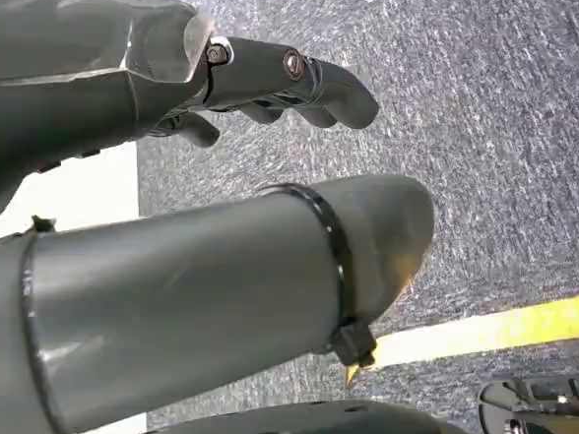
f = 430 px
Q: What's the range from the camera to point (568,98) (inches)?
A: 21.6 inches
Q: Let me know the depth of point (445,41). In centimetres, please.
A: 67.7 centimetres
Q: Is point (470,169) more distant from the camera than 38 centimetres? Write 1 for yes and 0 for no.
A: 1
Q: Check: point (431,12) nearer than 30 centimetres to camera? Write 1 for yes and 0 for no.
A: 0
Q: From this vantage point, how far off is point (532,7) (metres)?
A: 0.597 metres
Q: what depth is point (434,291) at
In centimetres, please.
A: 61.6 centimetres
